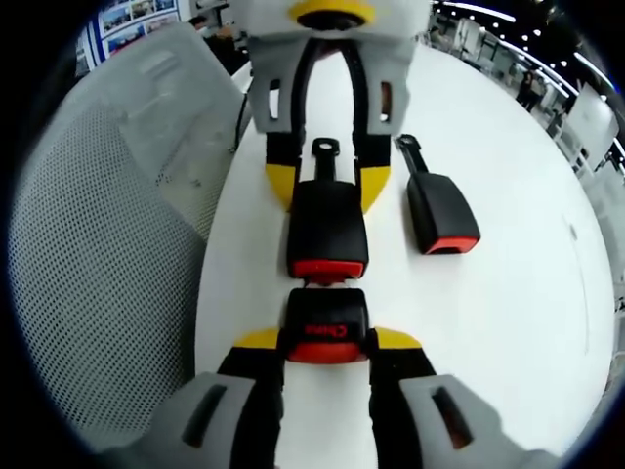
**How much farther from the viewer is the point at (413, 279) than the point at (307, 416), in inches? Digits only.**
1.7

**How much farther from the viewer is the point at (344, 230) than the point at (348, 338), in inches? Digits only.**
1.1

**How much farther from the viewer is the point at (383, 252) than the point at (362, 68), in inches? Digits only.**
2.8

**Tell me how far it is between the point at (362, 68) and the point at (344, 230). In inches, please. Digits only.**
4.0

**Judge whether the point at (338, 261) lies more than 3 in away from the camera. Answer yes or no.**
Yes.

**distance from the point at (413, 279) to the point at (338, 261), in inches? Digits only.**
2.7

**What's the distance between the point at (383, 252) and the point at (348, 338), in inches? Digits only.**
3.0

